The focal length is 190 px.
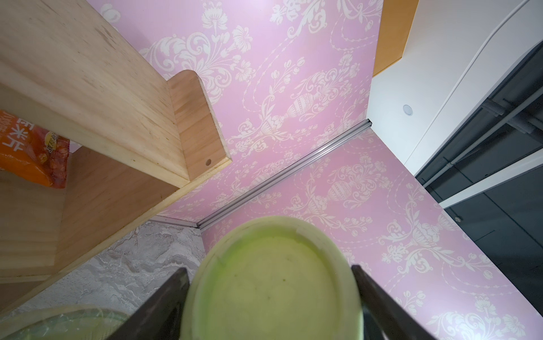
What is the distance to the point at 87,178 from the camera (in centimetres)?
29.3

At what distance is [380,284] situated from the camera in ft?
2.24

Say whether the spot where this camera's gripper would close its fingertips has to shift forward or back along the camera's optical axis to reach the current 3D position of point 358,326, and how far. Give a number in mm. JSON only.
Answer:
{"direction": "back", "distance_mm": 24}

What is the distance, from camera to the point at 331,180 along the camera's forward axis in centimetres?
86.8

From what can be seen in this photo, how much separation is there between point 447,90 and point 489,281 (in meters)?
1.77

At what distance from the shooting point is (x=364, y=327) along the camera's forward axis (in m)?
0.08

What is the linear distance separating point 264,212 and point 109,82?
803 mm

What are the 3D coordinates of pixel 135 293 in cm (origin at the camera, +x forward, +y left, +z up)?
(52.6, 37.0, -32.8)

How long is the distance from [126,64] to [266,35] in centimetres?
29.7

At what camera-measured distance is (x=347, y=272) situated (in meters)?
0.09

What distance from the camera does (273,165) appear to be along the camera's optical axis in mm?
862

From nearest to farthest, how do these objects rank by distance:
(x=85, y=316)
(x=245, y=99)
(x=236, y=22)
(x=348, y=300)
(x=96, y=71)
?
(x=348, y=300)
(x=96, y=71)
(x=85, y=316)
(x=236, y=22)
(x=245, y=99)

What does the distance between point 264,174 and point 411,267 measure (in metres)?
0.64

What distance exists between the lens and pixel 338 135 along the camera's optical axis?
0.90 meters

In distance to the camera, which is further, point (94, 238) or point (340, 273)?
point (94, 238)

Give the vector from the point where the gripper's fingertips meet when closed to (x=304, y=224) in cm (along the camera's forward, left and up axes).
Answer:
(0.6, -1.8, 2.2)

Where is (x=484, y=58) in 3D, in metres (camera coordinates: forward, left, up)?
(1.362, -1.542, 0.728)

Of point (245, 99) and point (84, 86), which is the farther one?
point (245, 99)

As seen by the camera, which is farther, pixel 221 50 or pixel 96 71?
pixel 221 50

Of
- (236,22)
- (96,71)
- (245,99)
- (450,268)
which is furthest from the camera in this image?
(450,268)

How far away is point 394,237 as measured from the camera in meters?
0.71

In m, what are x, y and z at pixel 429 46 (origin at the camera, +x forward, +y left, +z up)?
(1.643, -1.382, 0.972)

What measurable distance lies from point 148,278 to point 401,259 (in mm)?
852

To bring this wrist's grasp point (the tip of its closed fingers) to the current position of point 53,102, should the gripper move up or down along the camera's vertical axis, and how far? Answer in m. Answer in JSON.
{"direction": "up", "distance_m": 0.088}

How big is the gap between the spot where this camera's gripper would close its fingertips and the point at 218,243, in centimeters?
3.1

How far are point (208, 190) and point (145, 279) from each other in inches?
13.10

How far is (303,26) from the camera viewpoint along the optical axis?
0.44m
